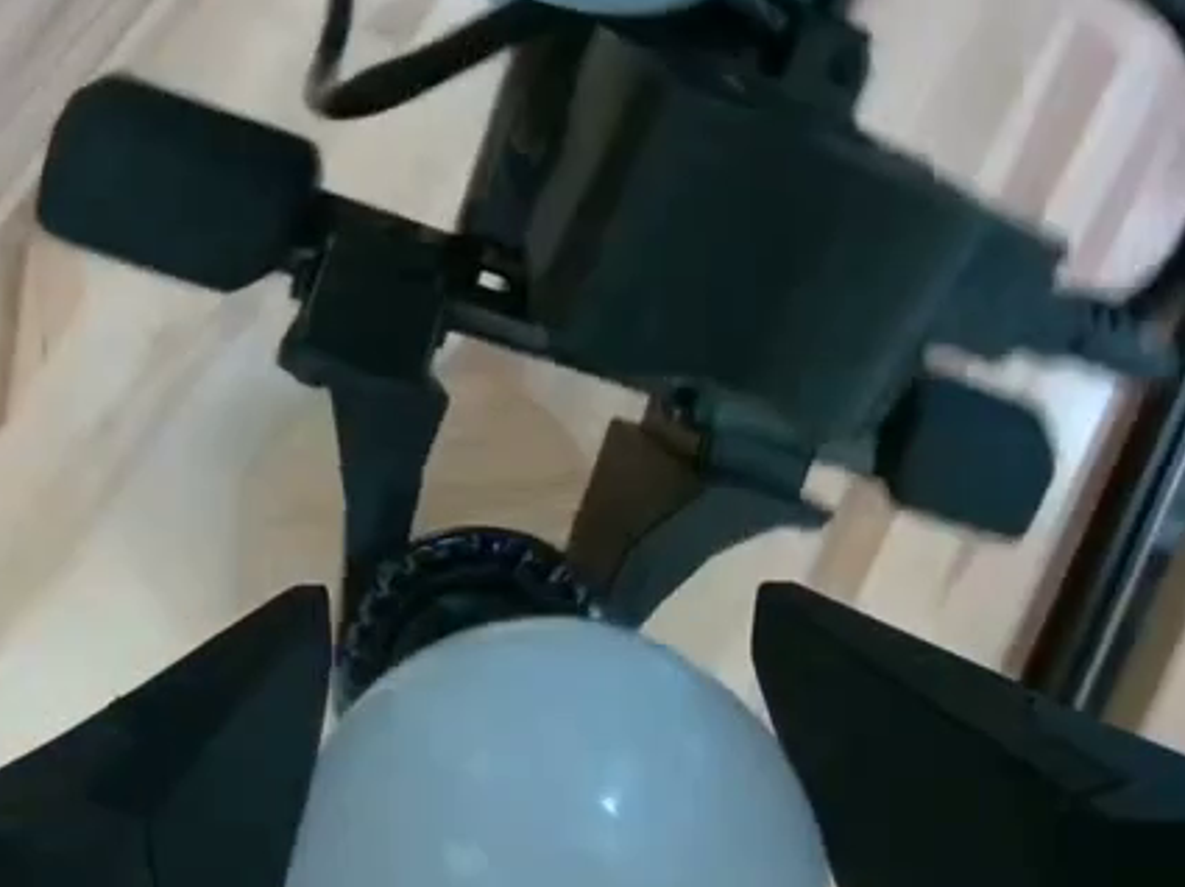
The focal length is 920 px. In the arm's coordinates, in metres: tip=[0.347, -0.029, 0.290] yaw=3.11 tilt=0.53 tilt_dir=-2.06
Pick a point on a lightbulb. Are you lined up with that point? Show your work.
Lightbulb: at (561, 799)
Spot straight below the gripper: (454, 611)
Gap right in the image ≈ -0.009 m (measured parallel to the ground, though from here the point appears right of the landing spot)
Gap up in the image ≈ -0.014 m
Image right, in the arm's axes = (cos(yaw), sin(yaw)) = (cos(3.11), sin(3.11)) = (-1.000, 0.032)
Image up, in the arm's axes = (-sin(yaw), cos(yaw)) = (-0.032, -1.000)
Move = gap right × image right + gap up × image up = -0.009 × (-1.000, 0.032) + (-0.014) × (-0.032, -1.000) = (0.009, 0.014) m
Target = tip + move = (0.347, -0.029) + (0.009, 0.014) = (0.356, -0.015) m
Distance to move = √(0.009² + 0.014²) = 0.017 m
Lined up (within 0.02 m)? 0.017 < 0.02, so yes
